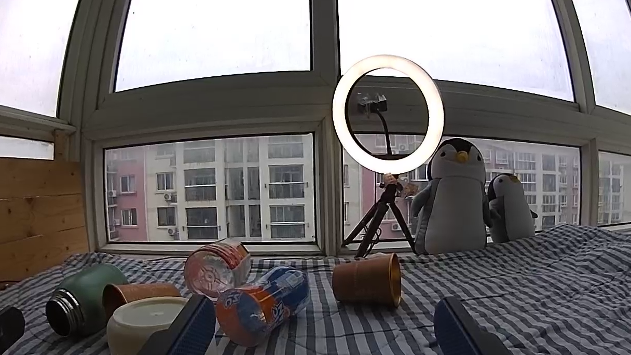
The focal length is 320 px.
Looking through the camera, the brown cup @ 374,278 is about 40.3cm away.
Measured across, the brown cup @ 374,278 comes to 5.9cm.
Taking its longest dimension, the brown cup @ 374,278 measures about 9.5cm.
